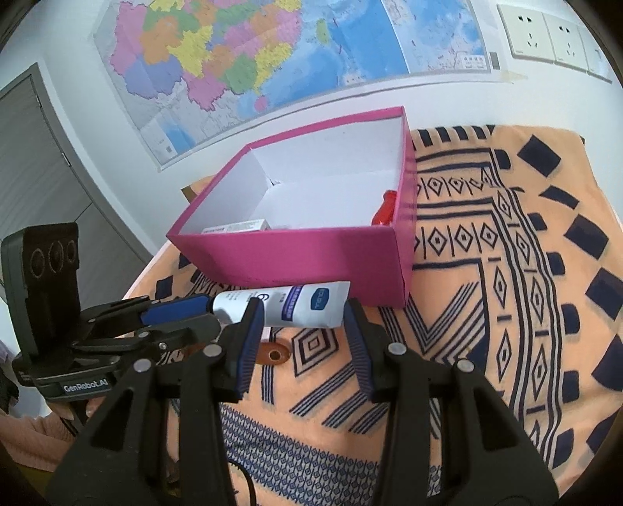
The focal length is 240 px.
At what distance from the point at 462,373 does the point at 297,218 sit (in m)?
0.330

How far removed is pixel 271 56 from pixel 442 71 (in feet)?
0.914

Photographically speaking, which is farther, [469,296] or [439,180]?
[439,180]

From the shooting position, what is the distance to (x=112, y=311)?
146 mm

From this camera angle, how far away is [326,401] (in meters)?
0.169

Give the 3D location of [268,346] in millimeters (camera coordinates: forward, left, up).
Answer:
(213, 33, -98)

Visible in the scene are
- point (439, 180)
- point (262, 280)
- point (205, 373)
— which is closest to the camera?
point (205, 373)

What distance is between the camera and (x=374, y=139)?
32.4 centimetres

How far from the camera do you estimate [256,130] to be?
451 millimetres

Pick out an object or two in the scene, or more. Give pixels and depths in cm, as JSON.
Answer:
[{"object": "patterned cloth", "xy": [487, 311], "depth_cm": 15.7}, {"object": "white tube", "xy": [288, 306], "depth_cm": 13.7}]

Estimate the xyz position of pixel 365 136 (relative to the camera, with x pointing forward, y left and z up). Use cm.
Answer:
(32.5, -9.5, 16.2)

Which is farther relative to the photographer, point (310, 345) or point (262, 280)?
point (262, 280)

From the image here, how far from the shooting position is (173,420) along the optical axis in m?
0.191

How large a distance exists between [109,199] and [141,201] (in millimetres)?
375

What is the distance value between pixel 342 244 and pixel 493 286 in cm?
15.6

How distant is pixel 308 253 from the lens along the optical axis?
19.0 cm

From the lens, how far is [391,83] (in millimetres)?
284

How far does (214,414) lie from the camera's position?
0.164 ft
